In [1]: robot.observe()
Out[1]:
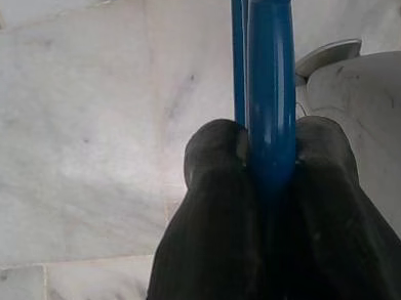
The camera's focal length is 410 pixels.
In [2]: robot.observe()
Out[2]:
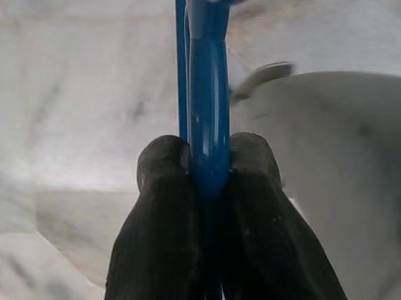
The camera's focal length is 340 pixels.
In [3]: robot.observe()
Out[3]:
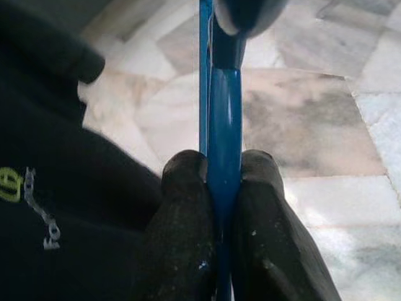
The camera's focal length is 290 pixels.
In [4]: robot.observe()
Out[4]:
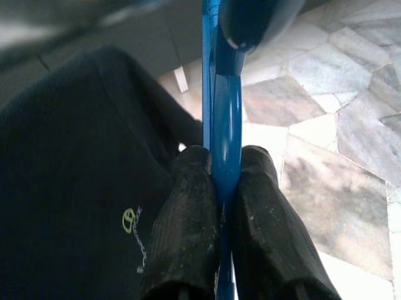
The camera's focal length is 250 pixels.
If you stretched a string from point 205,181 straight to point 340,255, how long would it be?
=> About 793 millimetres.
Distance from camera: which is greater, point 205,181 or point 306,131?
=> Point 306,131.
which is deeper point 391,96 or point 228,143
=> Point 391,96.
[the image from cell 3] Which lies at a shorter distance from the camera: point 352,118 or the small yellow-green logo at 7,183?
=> The small yellow-green logo at 7,183.
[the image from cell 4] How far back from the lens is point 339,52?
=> About 1068 millimetres.
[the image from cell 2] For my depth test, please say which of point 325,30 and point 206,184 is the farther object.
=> Point 325,30.
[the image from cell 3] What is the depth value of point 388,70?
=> About 775 millimetres.
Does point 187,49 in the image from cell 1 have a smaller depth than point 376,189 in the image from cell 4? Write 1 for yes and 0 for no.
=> 1
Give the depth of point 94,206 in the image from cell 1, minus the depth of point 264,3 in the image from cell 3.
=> 619 millimetres.
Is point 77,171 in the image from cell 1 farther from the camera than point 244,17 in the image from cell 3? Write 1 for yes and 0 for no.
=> 1
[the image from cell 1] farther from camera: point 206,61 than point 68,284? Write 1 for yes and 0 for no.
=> 0
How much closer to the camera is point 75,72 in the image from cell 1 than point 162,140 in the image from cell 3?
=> 234 millimetres.
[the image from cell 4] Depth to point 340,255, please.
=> About 696 millimetres.
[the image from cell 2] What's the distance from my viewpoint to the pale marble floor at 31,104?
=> About 621 millimetres.
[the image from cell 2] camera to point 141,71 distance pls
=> About 606 millimetres.
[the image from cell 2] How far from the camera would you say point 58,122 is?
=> About 625 millimetres.
